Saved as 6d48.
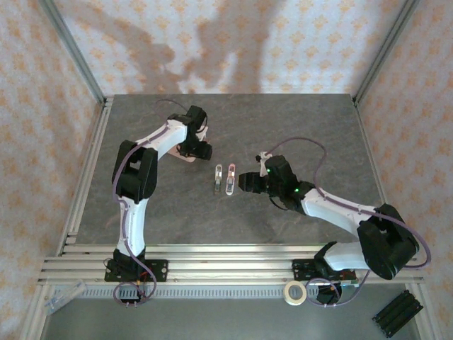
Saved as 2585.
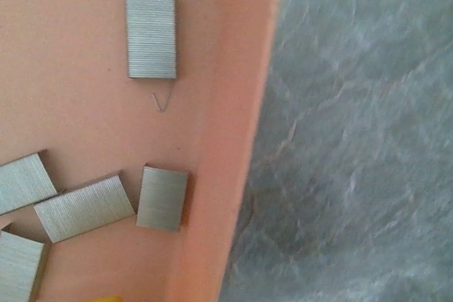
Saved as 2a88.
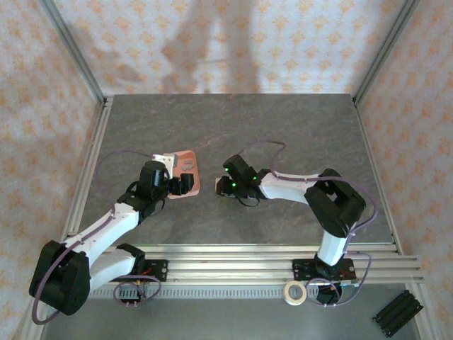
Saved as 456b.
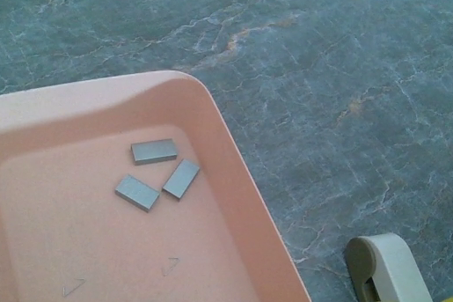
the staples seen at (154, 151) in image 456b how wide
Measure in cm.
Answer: 1.5 centimetres
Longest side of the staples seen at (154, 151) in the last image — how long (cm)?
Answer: 2.7 centimetres
